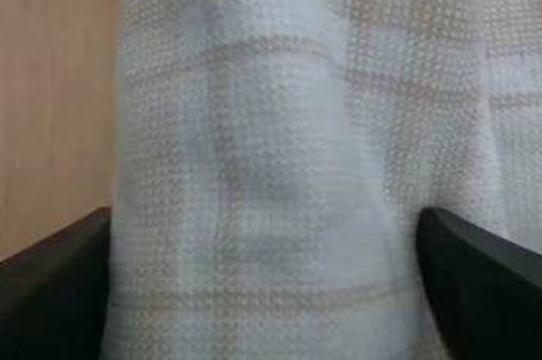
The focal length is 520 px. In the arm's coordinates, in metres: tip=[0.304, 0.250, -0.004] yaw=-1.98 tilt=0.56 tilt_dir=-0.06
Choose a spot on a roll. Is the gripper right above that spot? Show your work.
Roll: pixel (265, 169)
Spot straight below the gripper: (276, 227)
Error right in the image ≈ 0.001 m
Error up in the image ≈ 0.010 m
Image right, in the arm's axes = (cos(yaw), sin(yaw)) = (cos(-1.98), sin(-1.98)) = (-0.398, -0.917)
Image up, in the arm's axes = (-sin(yaw), cos(yaw)) = (0.917, -0.398)
Move = error right × image right + error up × image up = 0.001 × (-0.398, -0.917) + 0.010 × (0.917, -0.398) = (0.009, -0.005) m
Goal = tip + move = (0.304, 0.250) + (0.009, -0.005) = (0.313, 0.245) m
Distance to move = √(0.009² + (-0.005)²) = 0.010 m
Lined up (within 0.02 m)? 0.010 < 0.02, so yes
